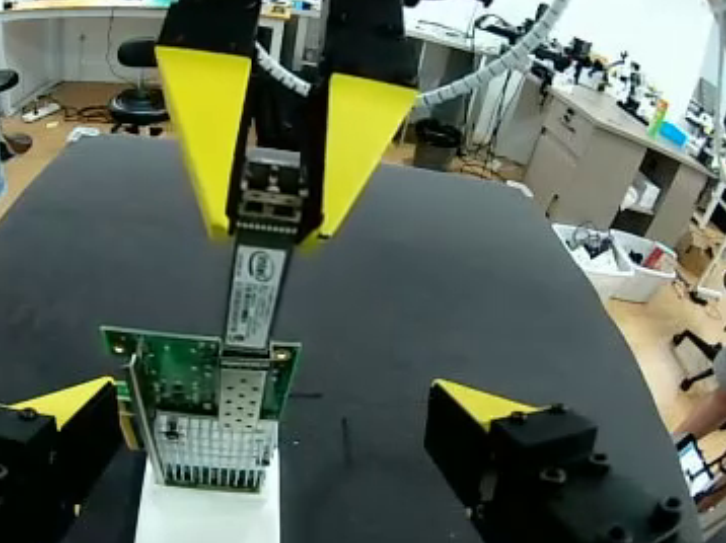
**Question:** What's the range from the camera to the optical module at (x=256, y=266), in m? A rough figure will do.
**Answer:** About 0.11m

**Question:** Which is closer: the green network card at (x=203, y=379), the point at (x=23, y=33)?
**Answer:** The green network card at (x=203, y=379)

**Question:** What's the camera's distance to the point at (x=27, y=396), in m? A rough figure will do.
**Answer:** About 0.21m

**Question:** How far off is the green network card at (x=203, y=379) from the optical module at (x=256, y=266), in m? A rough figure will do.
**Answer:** About 0.06m

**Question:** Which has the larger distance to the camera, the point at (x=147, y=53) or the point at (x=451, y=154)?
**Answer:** The point at (x=451, y=154)

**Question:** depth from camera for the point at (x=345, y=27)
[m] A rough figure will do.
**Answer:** About 0.12m

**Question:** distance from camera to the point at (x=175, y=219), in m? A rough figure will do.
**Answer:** About 0.39m

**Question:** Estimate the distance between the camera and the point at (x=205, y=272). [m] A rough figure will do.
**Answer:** About 0.35m

